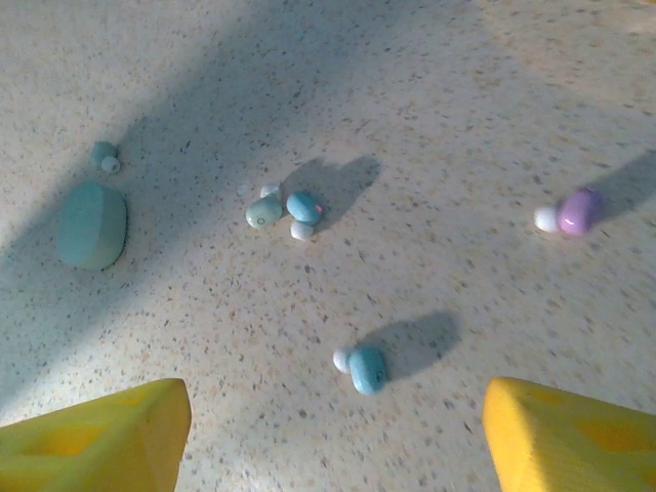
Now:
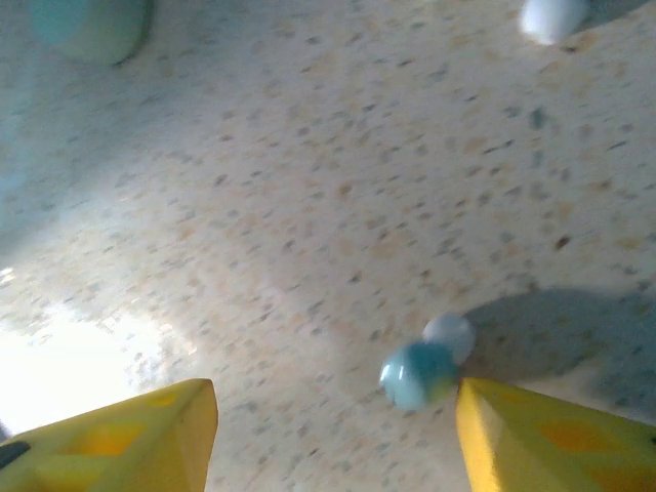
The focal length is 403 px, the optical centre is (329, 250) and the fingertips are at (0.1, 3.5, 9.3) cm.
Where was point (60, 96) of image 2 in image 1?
[62, 291]
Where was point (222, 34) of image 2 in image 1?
[166, 248]
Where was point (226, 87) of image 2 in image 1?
[168, 273]
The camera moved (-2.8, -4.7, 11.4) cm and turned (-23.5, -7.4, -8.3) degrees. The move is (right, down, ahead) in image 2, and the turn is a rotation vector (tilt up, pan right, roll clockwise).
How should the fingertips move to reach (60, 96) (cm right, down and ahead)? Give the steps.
Match in image 1: (62, 291)
Lens distortion: small
With the camera's turn undone = (62, 291) rotated by (23.5, 7.4, 8.3) degrees = (127, 89)
Parallax in x = 127 - 60 = 67 px
Pixels from centre = 127 - 329 = -202 px
Depth = (focal length × move right - pixels from centre × move ahead) / parallax = (403 × (-2.8) - (-202) × 11.4) / 67 = (-1128.4 - (-2302.8)) / 67 = 1174.4 / 67 = 17.5 cm
Right of the camera ≈ -11.8 cm
Down from the camera ≈ -6.8 cm
From the fingertips = (right, down, depth) - fingertips = (-11.8, -6.8, 17.5) - (0.1, 3.5, 9.3) = (-11.9, -10.3, 8.2) cm
Between the fingers? no
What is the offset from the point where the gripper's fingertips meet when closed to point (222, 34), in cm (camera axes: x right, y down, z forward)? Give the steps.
Match in image 1: (166, 248)
Lens distortion: small, but the point shifts too little to triangulate reliably
Depth by eye ≈ 13.4 cm
Right of the camera = (x - centre x) × depth / focal length = (222 - 329) × 13.4 / 403 = -3.6 cm
Down from the camera = (y - centre y) × depth / focal length = (34 - 250) × 13.4 / 403 = -7.2 cm
From the fingertips = (right, down, depth) - fingertips = (-3.6, -7.2, 13.4) - (0.1, 3.5, 9.3) = (-3.7, -10.7, 4.1) cm
Between the fingers? no
